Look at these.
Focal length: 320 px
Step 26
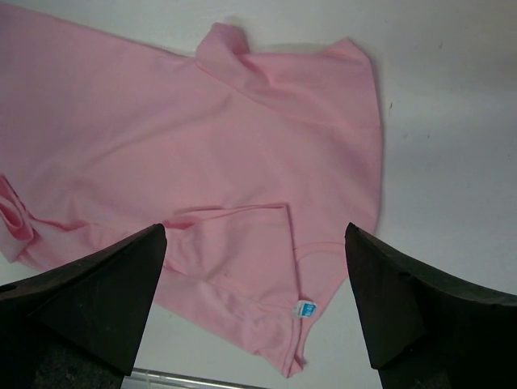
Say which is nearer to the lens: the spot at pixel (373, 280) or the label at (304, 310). That's the spot at pixel (373, 280).
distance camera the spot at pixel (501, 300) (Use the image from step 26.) The depth is 0.063 meters.
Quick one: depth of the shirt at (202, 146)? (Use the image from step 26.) Depth: 0.347 meters.
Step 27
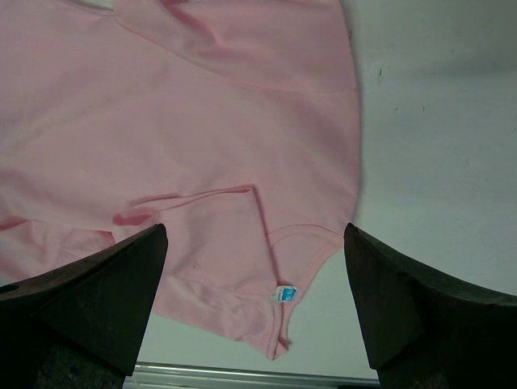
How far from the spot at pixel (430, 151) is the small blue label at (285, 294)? Around 0.209 meters, point to point.
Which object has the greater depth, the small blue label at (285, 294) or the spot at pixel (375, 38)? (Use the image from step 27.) The small blue label at (285, 294) is the farther one.
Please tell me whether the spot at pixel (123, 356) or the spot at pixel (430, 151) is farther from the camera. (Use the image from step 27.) The spot at pixel (430, 151) is further.
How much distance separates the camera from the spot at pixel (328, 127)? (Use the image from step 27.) Approximately 0.257 meters.
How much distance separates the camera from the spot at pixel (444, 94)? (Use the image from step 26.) That's 0.276 meters.
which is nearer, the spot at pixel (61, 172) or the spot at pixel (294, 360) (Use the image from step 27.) The spot at pixel (61, 172) is closest.
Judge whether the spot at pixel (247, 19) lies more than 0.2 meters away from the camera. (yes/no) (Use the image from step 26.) yes
